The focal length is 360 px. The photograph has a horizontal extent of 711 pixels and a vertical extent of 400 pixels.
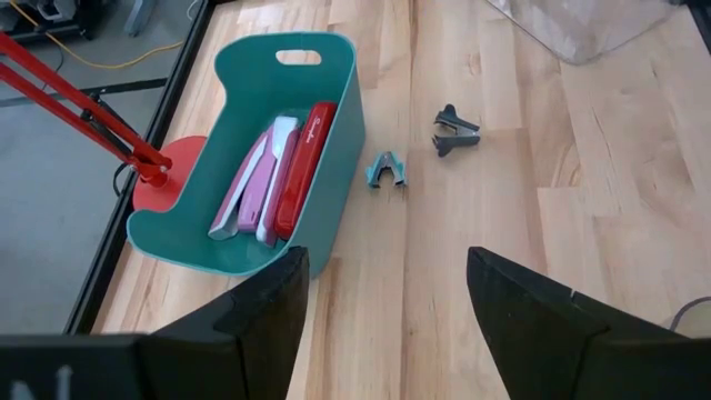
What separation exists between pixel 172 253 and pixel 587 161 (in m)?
0.445

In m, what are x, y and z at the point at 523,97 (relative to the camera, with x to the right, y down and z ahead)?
(0.201, -0.130, 0.436)

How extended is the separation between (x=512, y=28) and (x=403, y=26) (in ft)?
0.508

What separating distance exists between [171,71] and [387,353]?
0.577m

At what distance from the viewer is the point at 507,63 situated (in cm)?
46.5

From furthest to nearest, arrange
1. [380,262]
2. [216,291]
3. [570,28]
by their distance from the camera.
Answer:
1. [570,28]
2. [216,291]
3. [380,262]

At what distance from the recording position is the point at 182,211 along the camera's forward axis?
400 mm

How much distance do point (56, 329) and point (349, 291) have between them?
176.8 cm

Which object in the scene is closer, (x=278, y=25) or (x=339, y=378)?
(x=339, y=378)

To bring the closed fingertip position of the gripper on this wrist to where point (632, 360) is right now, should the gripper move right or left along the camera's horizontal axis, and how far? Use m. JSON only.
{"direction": "right", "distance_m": 0.029}

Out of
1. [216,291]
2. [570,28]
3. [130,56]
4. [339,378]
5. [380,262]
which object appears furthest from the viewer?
[130,56]

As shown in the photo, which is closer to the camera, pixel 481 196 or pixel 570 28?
pixel 481 196

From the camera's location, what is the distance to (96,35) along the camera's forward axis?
8.253 ft

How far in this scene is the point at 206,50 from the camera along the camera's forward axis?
2.096 ft

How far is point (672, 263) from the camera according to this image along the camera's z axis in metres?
0.320

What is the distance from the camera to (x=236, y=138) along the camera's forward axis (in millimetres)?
458

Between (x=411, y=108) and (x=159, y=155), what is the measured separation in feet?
1.045

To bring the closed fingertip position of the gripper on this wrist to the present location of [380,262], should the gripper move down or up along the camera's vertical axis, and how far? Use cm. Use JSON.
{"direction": "down", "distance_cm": 4.5}

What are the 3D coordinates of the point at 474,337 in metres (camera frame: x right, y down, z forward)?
(0.108, 0.124, 0.333)

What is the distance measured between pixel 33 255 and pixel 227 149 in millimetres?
1941

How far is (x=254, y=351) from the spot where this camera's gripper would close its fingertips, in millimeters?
54

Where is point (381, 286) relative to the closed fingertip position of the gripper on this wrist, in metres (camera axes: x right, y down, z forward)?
(0.014, 0.067, 0.266)

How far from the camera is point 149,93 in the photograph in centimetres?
207.4

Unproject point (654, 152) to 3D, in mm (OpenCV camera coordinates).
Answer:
(307, -52, 368)

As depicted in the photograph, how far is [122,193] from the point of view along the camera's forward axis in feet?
1.662

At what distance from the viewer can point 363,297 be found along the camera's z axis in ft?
1.227

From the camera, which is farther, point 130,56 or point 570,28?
point 130,56
